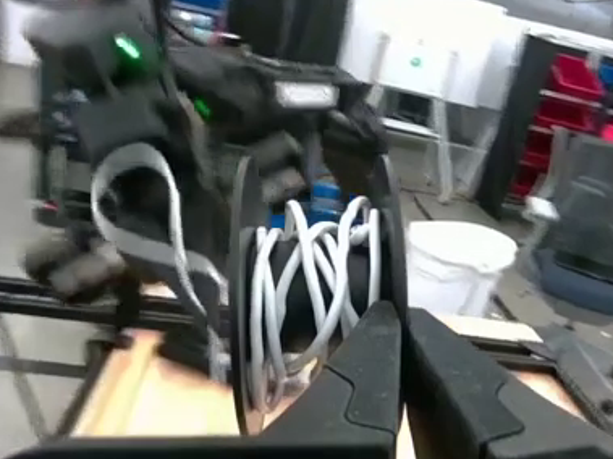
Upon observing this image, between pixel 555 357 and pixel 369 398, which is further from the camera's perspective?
pixel 555 357

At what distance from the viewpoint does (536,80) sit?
429.6 cm

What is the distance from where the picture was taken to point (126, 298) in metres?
0.808

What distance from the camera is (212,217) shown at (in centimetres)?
32.6

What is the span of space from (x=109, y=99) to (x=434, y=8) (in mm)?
4873

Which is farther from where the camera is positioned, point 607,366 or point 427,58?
point 427,58

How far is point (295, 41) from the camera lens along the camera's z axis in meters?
4.190

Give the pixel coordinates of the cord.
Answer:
(309, 293)

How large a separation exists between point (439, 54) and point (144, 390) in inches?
184.30

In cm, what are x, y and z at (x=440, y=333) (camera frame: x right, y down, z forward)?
(2.3, 1.8, 8.8)

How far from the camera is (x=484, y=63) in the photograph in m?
4.812

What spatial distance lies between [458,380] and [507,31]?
210.07 inches

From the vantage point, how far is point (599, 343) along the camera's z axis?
2.709 metres

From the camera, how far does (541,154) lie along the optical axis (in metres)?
4.456

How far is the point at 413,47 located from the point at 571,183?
2784 mm

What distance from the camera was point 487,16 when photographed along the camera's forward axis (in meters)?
4.680

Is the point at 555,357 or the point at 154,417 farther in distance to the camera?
the point at 555,357

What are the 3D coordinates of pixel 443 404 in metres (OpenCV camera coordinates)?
(0.019, 0.024, 0.071)
